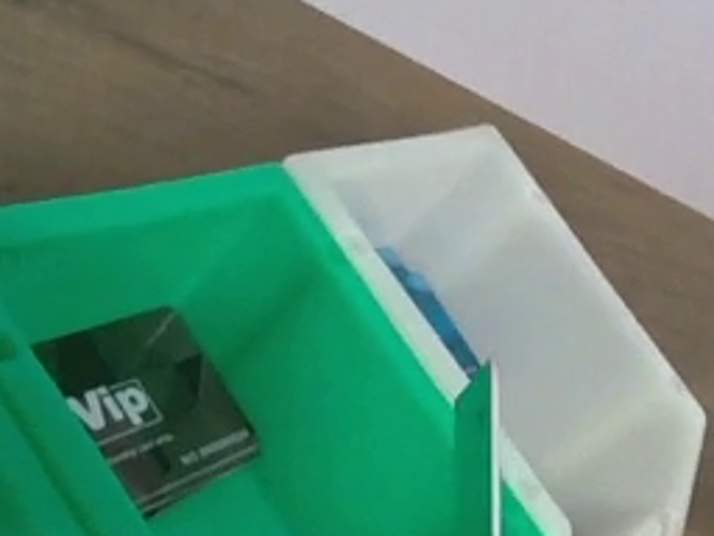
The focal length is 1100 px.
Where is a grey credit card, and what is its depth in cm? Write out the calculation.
Position in the image: (140, 386)
Edge pixels: (102, 323), (203, 484)
Size in the image = √((203 - 102)² + (484 - 323)²) = 190 px
Physical size ≈ 5.7 cm
Distance from the camera = focal length · physical size / size in the image = 1100 · 5.7 / 190 = 33.0 cm
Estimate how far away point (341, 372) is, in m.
0.327
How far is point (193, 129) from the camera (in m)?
0.436
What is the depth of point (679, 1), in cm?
57.6
